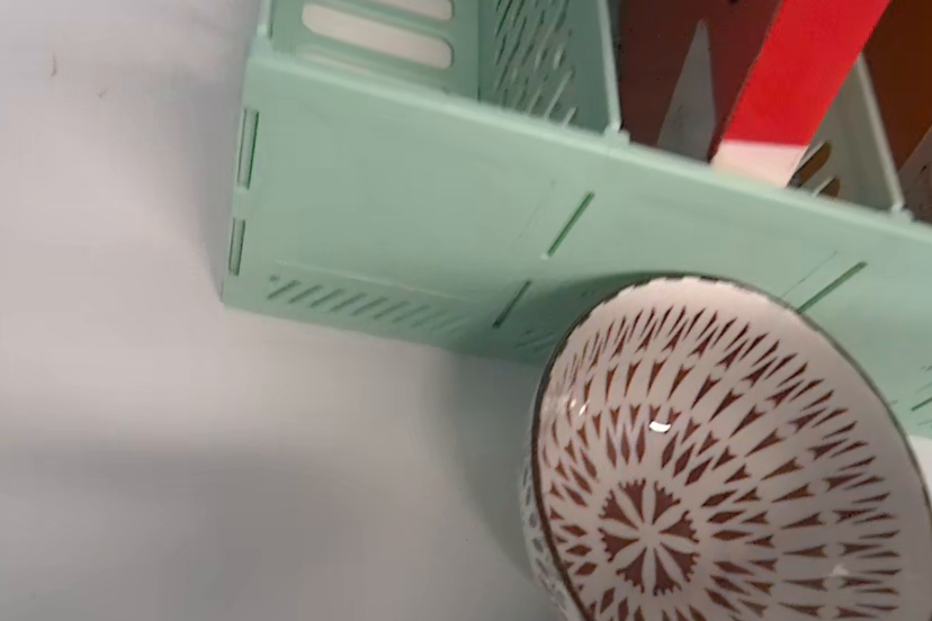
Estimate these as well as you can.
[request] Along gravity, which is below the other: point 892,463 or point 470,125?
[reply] The one that's lower is point 892,463.
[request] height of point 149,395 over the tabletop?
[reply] Measured up from the tabletop, point 149,395 is at 0.000m.
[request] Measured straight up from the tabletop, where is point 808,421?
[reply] Relative to the tabletop, the height of point 808,421 is 0.041m.
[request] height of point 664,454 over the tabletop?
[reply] Relative to the tabletop, the height of point 664,454 is 0.016m.
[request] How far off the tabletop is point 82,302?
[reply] Measured up from the tabletop, point 82,302 is at 0.000m.
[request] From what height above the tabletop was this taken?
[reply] The lens's height over the tabletop is 0.202m.
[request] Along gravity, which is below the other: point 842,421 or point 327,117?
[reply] The one that's lower is point 842,421.
